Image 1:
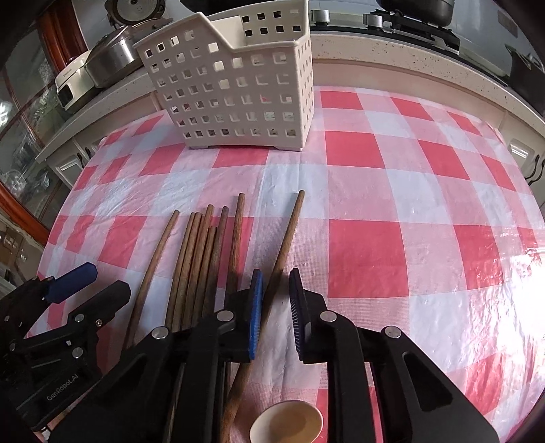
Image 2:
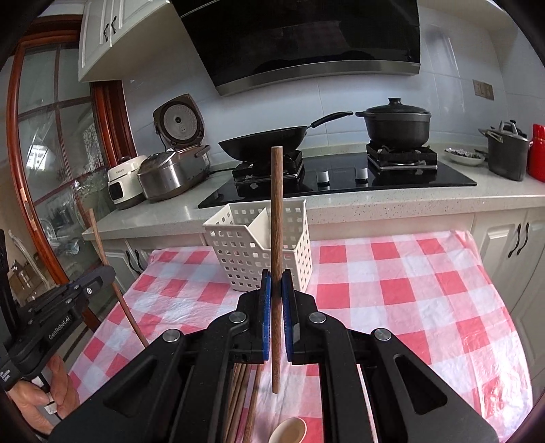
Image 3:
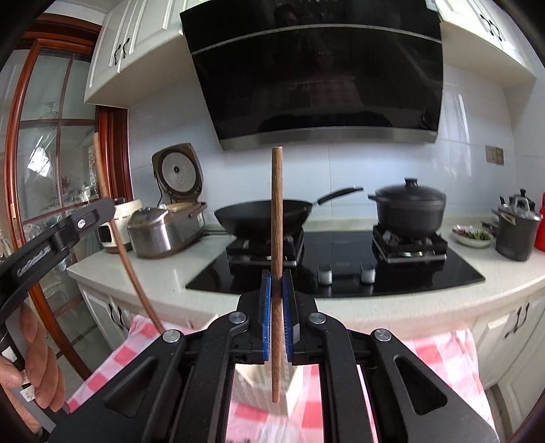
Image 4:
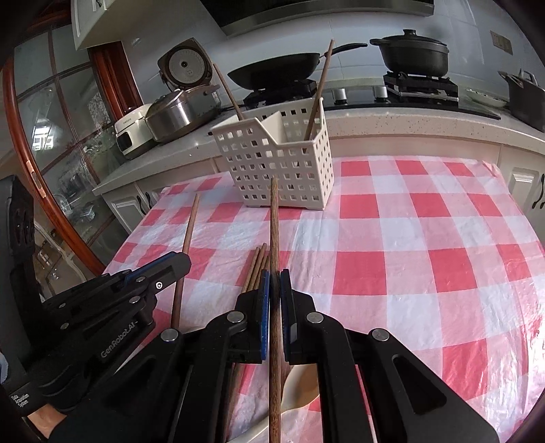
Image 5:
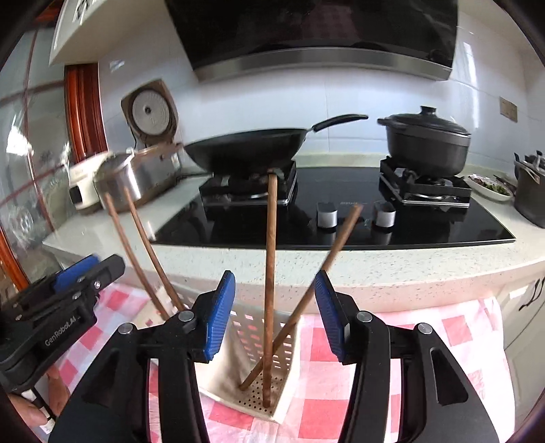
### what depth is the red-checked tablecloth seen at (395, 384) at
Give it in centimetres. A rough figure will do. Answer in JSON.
{"answer_cm": 18}

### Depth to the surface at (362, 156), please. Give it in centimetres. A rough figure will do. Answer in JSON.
{"answer_cm": 70}

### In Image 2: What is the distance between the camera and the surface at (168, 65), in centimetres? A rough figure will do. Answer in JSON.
{"answer_cm": 81}

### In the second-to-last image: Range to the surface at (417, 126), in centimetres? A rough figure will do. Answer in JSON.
{"answer_cm": 30}

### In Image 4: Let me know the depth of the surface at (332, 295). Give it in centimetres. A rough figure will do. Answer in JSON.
{"answer_cm": 20}

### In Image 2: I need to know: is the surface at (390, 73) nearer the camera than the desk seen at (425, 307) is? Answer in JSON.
{"answer": false}

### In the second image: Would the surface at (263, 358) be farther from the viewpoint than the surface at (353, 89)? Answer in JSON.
{"answer": false}

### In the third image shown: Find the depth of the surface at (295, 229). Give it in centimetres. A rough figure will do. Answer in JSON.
{"answer_cm": 61}

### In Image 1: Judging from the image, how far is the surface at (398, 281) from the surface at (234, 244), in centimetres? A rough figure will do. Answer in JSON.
{"answer_cm": 12}

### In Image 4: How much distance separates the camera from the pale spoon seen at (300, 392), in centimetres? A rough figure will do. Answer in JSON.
{"answer_cm": 13}

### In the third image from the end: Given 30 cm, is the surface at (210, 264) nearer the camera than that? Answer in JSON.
{"answer": false}

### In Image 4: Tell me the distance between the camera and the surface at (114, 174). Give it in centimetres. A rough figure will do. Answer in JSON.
{"answer_cm": 76}

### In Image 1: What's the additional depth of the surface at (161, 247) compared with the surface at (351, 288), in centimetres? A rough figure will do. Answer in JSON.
{"answer_cm": 4}

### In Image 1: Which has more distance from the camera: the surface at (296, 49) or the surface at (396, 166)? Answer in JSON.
{"answer": "surface at (396, 166)"}

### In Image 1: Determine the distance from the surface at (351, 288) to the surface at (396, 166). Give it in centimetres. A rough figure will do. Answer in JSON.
{"answer_cm": 13}

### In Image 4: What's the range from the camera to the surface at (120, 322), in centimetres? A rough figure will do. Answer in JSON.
{"answer_cm": 7}

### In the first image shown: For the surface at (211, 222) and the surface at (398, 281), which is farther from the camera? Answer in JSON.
{"answer": "surface at (211, 222)"}

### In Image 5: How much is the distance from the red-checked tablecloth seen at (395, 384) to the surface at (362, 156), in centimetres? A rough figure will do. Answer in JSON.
{"answer_cm": 71}

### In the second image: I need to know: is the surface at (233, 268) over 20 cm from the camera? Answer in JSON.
{"answer": true}

